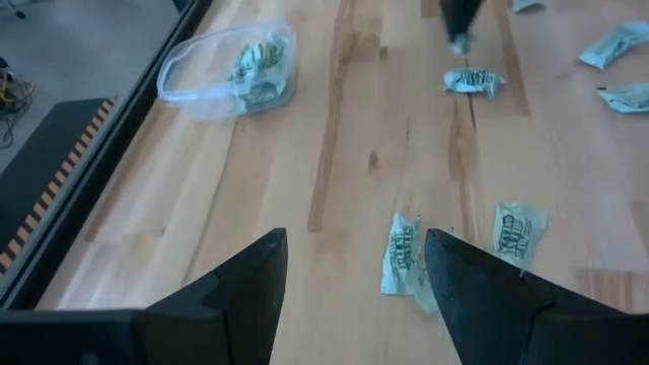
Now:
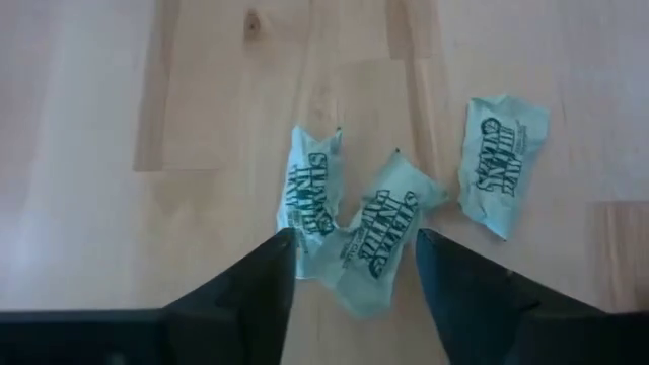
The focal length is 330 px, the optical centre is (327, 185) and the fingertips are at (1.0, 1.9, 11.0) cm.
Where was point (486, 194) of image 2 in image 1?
[504, 255]
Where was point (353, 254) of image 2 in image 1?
[425, 279]
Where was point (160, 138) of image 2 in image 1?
[322, 215]
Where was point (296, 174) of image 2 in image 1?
[395, 236]
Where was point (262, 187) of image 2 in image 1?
[376, 244]
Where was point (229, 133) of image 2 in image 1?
[359, 214]
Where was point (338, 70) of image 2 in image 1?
[420, 184]
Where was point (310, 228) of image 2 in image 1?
[402, 266]
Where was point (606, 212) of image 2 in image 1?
[588, 274]
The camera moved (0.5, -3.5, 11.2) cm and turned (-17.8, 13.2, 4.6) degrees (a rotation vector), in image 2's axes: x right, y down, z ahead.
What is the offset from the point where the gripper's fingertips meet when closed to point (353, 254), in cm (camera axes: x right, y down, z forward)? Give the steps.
Same point in image 1: (425, 279)
Lens distortion: small
With the camera's turn undone = (425, 279) rotated by (17.8, -13.2, -4.6) degrees = (347, 168)
Disparity in y = 168 - 254 = -86 px
Pixels from centre = 168 - 185 = -17 px
Depth = (focal length × move down - pixels from centre × move ahead) / disparity = (330 × (-3.5) - (-17) × 11.2) / (-86) = (-1155 - (-190.4)) / (-86) = -964.6 / (-86) = 11.2 cm
Right of the camera = (x - centre x) × depth / focal length = (353 - 327) × 11.2 / 330 = 0.9 cm
Down from the camera = (y - centre y) × depth / focal length = (254 - 185) × 11.2 / 330 = 2.3 cm
From the fingertips = (right, down, depth) - fingertips = (0.9, 2.3, 11.2) - (1.0, 1.9, 11.0) = (-0.1, 0.4, 0.2) cm
Between the fingers? yes
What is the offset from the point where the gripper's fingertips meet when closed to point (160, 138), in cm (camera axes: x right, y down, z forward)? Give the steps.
Same point in image 1: (322, 215)
Lens distortion: small
With the camera's turn undone = (322, 215) rotated by (17.8, -13.2, -4.6) degrees = (241, 114)
Disparity in x = 241 - 160 = 81 px
Pixels from centre = 241 - 327 = -86 px
Depth = (focal length × move right - pixels from centre × move ahead) / disparity = (330 × 0.5 - (-86) × 11.2) / 81 = (165 - (-963.2)) / 81 = 1128.2 / 81 = 13.9 cm
Right of the camera = (x - centre x) × depth / focal length = (160 - 327) × 13.9 / 330 = -7.0 cm
Down from the camera = (y - centre y) × depth / focal length = (138 - 185) × 13.9 / 330 = -2.0 cm
From the fingertips = (right, down, depth) - fingertips = (-7.0, -2.0, 13.9) - (1.0, 1.9, 11.0) = (-8.0, -3.9, 2.9) cm
Between the fingers? no
